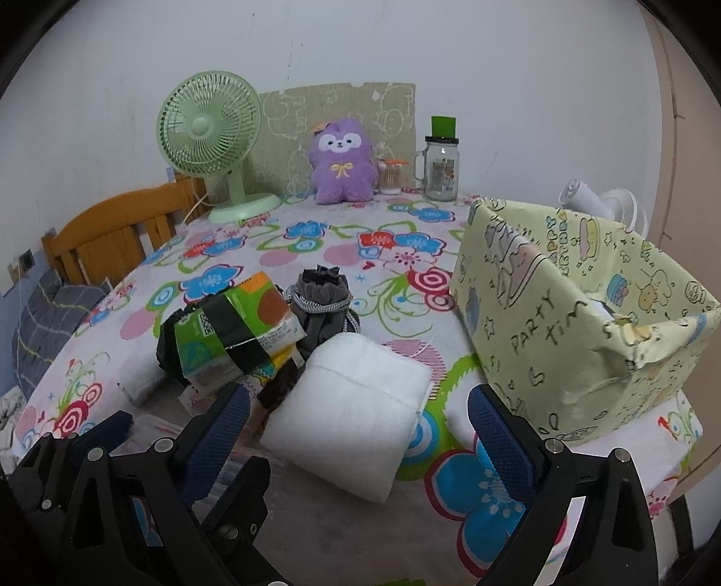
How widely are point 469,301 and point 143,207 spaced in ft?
2.87

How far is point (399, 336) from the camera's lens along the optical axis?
0.707ft

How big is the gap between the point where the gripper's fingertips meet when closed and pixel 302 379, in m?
0.04

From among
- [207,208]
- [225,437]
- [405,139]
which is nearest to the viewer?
[225,437]

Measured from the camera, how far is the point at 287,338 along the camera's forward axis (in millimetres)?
151

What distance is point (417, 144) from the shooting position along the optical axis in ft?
1.94

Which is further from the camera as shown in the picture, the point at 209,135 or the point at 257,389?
the point at 209,135

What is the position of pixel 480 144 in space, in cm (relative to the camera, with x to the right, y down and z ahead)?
(32.0, -43.0, 58.1)

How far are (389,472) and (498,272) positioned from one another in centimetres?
11.9

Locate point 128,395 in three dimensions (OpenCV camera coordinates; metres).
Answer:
(-0.182, 0.068, 0.155)

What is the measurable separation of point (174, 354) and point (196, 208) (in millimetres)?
635

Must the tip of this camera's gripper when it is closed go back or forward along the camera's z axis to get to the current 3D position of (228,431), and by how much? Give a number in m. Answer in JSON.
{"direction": "back", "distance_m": 0.040}

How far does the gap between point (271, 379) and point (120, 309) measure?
0.30 metres

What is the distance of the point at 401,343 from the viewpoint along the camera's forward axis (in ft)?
0.68

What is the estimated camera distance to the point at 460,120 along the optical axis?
1.795 feet

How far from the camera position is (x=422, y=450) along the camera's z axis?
0.451 feet

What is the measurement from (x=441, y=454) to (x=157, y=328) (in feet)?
0.93

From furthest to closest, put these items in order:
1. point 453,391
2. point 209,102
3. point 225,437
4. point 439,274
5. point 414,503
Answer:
point 209,102 > point 439,274 > point 453,391 > point 414,503 > point 225,437

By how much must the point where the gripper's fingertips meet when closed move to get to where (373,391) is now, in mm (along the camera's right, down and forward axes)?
(7, 8, 16)

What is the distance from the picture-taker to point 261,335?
0.466 ft

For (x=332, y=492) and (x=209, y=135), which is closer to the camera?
(x=332, y=492)

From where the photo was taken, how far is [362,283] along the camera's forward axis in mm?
280

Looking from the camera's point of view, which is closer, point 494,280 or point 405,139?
point 494,280

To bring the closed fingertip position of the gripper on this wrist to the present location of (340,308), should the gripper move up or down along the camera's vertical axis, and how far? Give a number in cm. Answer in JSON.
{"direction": "up", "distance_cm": 3.7}

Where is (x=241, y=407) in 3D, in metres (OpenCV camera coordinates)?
(-0.048, 0.040, 0.102)

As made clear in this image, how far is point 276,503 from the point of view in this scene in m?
0.11

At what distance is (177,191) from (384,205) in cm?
55.7
